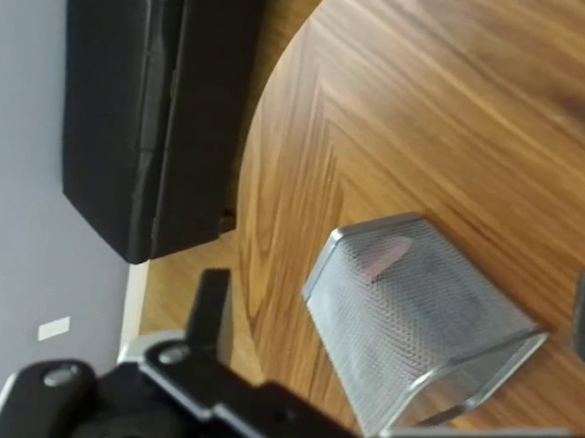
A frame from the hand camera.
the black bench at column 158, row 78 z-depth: 171 centimeters
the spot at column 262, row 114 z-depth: 52 centimeters
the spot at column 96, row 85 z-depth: 191 centimeters
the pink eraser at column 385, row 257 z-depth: 37 centimeters
